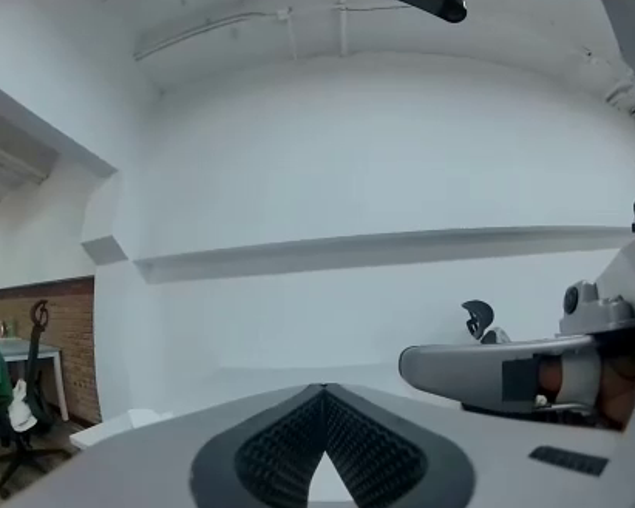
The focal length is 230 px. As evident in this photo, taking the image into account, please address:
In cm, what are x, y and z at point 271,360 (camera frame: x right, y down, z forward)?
(-28.4, 64.3, 131.0)

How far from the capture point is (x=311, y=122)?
1.463 m

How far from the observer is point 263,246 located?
4.435ft

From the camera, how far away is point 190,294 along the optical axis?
4.779 ft

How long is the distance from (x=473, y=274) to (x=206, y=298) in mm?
1724

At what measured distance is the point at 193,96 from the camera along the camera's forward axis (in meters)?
1.683

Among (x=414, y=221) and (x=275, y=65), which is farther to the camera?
(x=275, y=65)

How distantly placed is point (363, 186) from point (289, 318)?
2.946 feet

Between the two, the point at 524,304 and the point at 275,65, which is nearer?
the point at 524,304

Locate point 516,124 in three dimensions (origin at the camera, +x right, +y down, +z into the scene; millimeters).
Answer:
(1483, -1010, 1321)

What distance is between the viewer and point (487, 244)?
1.314 metres

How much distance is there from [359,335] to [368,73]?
6.156 feet

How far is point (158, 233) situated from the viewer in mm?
1417

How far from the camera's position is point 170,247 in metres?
1.381

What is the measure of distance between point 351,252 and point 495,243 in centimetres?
96.3

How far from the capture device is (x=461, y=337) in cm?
122.2

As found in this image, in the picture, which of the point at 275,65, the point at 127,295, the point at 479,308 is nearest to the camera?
the point at 479,308

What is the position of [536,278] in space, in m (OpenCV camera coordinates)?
(1.490, 0.142, 1.225)

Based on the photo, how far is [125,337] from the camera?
4.137ft

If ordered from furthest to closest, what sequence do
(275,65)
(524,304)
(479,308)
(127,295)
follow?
(275,65) → (127,295) → (524,304) → (479,308)

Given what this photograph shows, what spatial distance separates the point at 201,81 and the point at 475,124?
88.28 inches

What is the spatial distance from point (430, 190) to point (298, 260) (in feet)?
2.917

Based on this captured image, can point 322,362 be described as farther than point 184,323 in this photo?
No
